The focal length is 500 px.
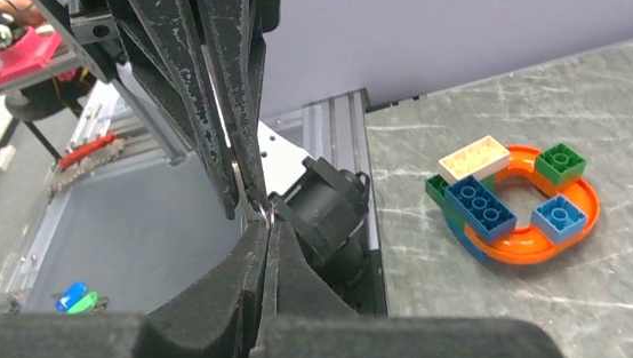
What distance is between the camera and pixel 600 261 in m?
0.465

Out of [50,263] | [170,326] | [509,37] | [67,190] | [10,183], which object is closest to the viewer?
[170,326]

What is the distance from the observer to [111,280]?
64.6 cm

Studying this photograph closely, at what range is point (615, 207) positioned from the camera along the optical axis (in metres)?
0.494

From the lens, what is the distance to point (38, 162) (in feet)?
8.329

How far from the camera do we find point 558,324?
44.0 cm

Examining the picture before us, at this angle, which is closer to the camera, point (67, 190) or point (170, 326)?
point (170, 326)

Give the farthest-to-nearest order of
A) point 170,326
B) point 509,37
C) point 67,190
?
point 67,190, point 509,37, point 170,326

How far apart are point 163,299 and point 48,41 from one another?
0.917m

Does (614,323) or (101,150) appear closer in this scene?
(614,323)

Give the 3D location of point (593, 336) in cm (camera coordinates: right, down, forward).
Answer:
(23.0, 13.1, 42.5)

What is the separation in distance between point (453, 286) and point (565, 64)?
34.4 centimetres

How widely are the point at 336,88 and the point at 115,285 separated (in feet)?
1.349

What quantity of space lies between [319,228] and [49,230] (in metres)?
0.546

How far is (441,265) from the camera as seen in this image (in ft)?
1.683

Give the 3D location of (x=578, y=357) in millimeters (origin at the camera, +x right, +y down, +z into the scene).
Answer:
(215, 146, 419)

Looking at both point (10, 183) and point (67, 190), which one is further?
point (10, 183)

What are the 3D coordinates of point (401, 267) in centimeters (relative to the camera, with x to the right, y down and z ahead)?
(8.8, 9.2, 52.7)

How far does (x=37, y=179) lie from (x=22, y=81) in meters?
1.431

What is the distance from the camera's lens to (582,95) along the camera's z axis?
60.0cm

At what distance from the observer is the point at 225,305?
8.2 cm

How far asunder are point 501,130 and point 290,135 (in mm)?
286

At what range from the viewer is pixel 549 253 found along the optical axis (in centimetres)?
45.6
